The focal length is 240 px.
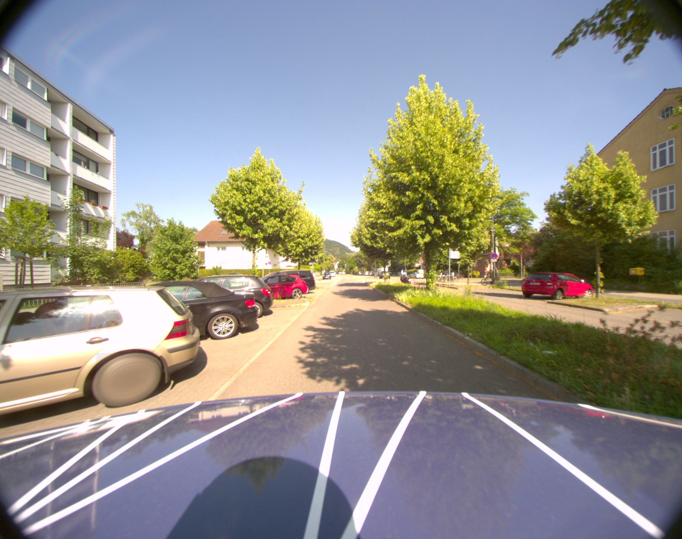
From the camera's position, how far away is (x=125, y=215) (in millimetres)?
49671

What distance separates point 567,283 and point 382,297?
31.7 feet

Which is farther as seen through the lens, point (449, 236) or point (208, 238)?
point (208, 238)

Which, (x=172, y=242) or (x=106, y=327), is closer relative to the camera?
(x=106, y=327)

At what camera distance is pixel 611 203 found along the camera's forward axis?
9526 mm

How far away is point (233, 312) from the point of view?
5733 mm

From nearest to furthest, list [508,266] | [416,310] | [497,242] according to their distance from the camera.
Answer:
[416,310] < [497,242] < [508,266]

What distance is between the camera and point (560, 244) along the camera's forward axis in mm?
20037

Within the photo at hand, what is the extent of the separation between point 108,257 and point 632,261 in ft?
115

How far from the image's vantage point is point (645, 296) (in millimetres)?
13767

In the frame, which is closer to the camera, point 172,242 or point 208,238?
point 172,242

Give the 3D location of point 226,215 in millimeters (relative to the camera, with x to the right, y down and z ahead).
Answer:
(-4550, -2245, 9435)

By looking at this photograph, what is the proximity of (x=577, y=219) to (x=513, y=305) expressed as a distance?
182 inches

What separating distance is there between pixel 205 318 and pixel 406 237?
7655 mm

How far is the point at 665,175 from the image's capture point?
62.8 feet

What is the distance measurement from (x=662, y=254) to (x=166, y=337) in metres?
27.4

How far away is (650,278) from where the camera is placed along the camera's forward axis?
15542 mm

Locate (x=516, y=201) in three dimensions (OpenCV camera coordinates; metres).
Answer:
(31.25, -12.67, 42.88)

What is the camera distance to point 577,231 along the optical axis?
10636 mm

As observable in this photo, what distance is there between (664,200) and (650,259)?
25.7 feet

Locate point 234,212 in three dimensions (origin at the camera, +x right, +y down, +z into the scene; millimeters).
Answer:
(-4310, -2360, 9536)

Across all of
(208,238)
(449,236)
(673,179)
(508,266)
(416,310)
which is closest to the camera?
(416,310)

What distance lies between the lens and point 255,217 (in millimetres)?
9856
